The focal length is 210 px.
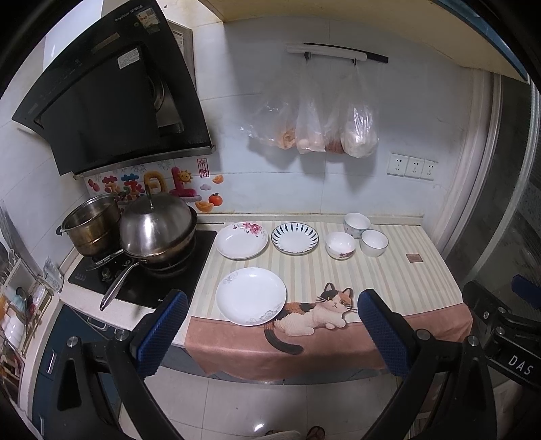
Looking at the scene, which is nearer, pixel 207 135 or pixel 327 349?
pixel 327 349

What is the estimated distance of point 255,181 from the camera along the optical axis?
2.600 ft

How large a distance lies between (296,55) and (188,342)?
3.002 feet

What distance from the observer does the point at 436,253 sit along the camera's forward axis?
2.315 feet

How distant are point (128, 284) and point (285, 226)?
0.666m

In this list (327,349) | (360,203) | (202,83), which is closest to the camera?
(327,349)

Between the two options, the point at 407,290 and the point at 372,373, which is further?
the point at 372,373

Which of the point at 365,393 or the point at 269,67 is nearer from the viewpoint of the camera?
the point at 269,67

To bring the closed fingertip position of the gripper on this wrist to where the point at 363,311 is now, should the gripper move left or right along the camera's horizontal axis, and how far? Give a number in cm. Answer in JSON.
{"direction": "right", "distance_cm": 5.5}

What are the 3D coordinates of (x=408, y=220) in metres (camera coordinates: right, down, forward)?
(0.658, -0.040, 0.852)

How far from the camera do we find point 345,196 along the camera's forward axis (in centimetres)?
81.4

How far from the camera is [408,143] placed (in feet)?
2.072

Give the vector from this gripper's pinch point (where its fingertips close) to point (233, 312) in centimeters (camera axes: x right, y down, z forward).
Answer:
(-11.6, 20.7, 43.0)

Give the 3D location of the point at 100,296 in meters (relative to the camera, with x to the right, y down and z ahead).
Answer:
(-0.673, 0.262, 0.565)

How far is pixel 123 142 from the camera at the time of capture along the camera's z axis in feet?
1.524

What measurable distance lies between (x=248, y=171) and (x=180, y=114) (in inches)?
13.31

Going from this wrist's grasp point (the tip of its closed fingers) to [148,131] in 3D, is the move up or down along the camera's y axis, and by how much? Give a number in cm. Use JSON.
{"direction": "up", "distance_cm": 29.7}

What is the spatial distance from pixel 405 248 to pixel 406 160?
0.364 m

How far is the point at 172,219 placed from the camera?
599mm

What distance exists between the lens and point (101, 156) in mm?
514

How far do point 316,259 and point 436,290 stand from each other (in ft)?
1.602

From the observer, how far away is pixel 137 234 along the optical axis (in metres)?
0.535

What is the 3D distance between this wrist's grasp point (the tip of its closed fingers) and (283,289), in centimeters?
49.9

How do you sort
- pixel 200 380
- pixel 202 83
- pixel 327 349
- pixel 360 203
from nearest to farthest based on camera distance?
pixel 327 349 → pixel 202 83 → pixel 360 203 → pixel 200 380

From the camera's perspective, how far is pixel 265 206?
0.863m

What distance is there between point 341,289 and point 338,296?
0.099 feet

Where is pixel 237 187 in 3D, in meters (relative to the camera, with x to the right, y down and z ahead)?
(-0.141, -0.166, 0.810)
